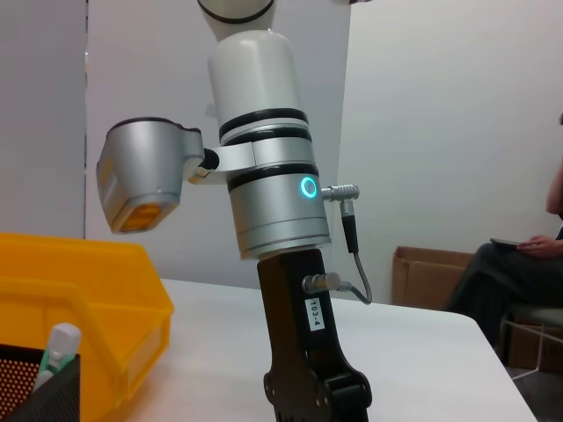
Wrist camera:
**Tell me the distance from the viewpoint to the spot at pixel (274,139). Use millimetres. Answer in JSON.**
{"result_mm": 380}

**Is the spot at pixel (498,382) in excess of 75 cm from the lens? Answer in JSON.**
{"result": false}

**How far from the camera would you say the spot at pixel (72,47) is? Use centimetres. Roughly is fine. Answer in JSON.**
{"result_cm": 78}

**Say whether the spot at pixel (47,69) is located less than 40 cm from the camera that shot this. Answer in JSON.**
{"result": false}

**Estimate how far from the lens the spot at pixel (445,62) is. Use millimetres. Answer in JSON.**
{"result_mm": 2496}

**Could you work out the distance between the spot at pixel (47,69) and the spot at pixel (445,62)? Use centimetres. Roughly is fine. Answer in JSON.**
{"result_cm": 214}

